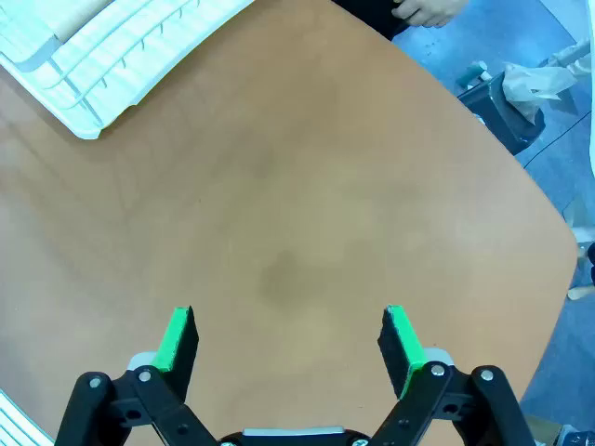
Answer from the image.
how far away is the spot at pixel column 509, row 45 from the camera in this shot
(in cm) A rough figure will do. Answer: Approximately 141 centimetres.
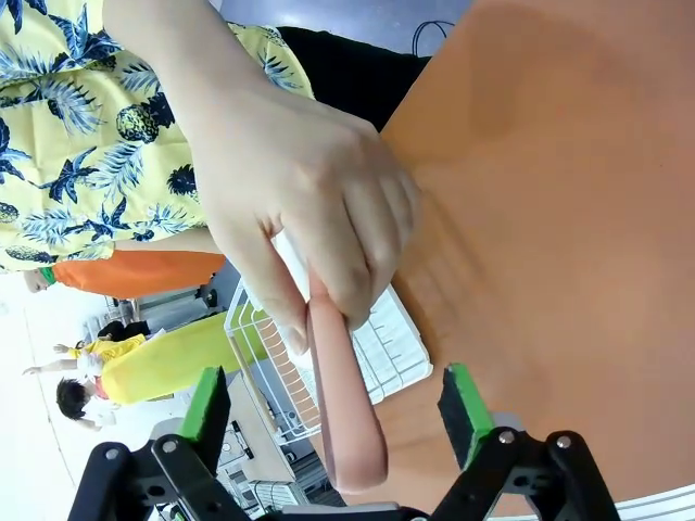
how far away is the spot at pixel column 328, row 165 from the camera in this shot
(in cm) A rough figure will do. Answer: Approximately 20 centimetres.
